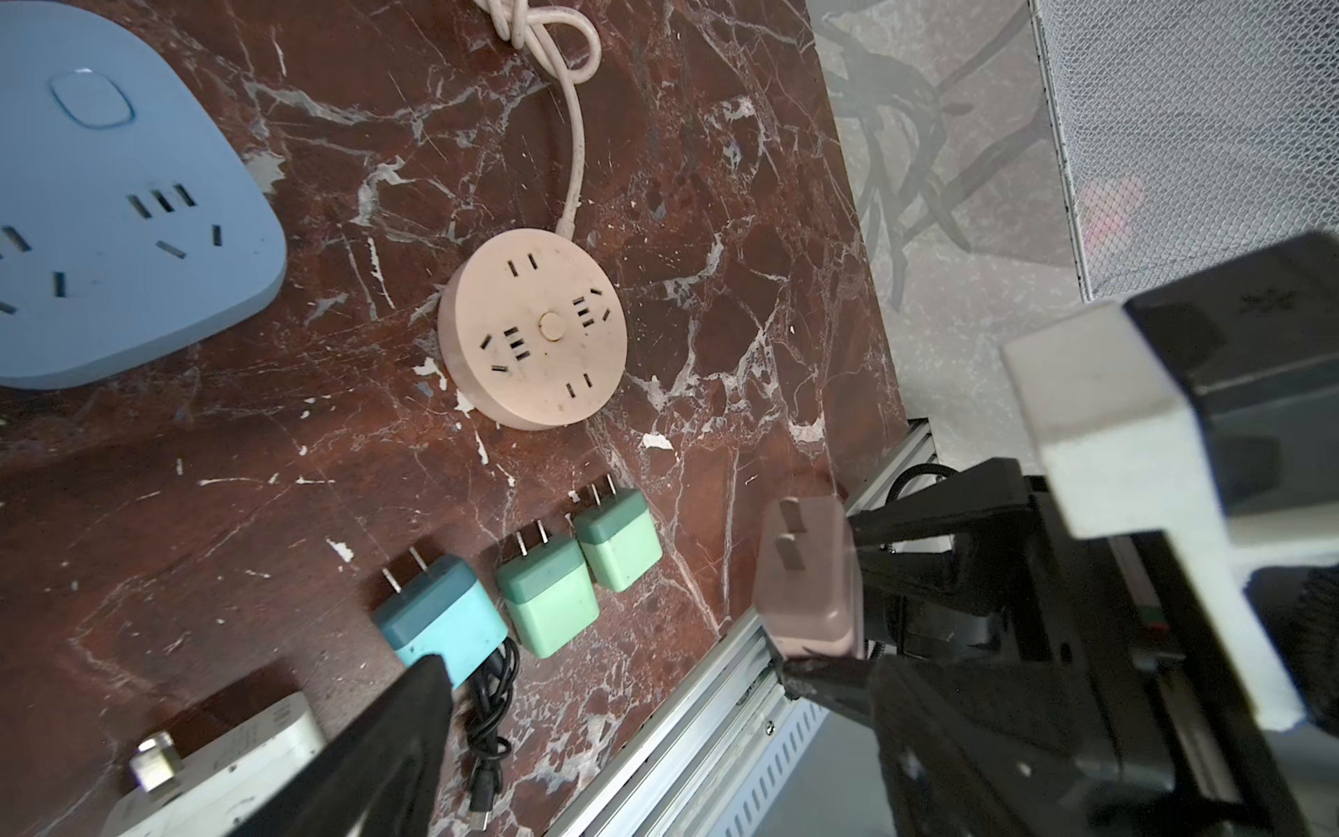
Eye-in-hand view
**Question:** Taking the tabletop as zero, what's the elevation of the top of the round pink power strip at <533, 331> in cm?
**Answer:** 3.0 centimetres.

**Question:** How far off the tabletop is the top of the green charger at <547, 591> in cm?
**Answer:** 2.6 centimetres.

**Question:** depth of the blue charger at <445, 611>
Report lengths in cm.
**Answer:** 21.2 centimetres.

